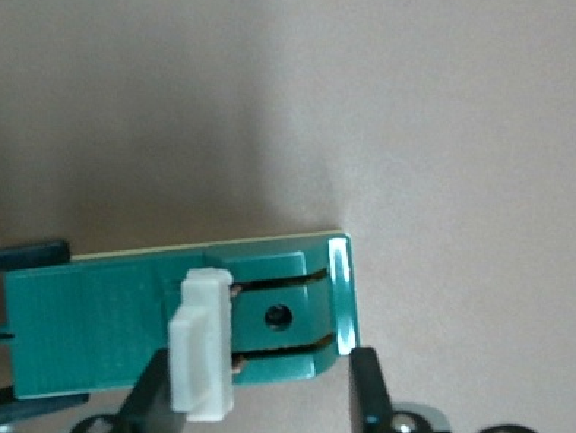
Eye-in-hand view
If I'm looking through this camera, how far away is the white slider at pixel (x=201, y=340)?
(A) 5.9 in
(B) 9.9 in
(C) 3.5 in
A
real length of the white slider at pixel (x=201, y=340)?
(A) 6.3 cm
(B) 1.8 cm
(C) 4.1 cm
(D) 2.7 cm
C
